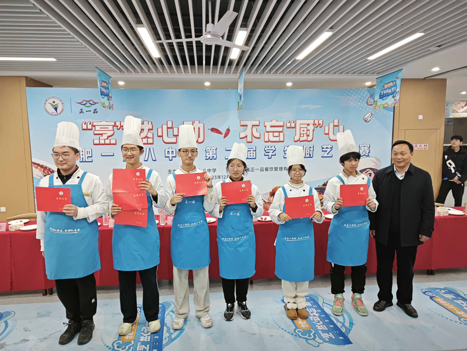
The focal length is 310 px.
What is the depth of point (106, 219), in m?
3.742
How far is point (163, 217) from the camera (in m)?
3.774
